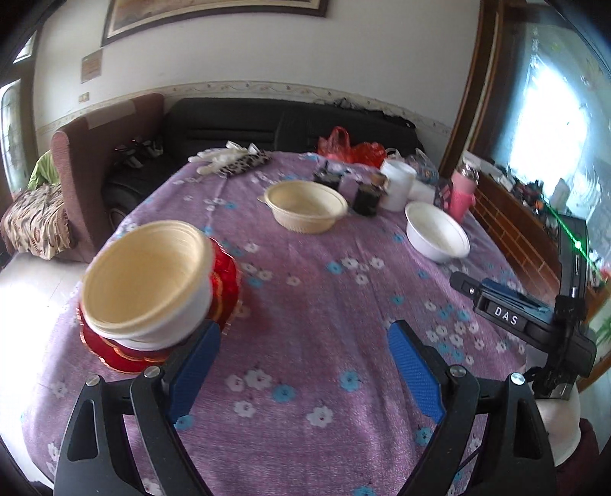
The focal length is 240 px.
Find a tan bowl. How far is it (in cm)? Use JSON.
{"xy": [306, 206], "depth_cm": 46.0}
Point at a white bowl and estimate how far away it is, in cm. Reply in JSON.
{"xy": [437, 234], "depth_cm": 45.1}
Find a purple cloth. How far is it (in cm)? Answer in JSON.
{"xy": [324, 305], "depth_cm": 29.7}
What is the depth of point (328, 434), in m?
0.178
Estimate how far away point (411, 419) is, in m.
0.191
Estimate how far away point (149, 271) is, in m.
0.215
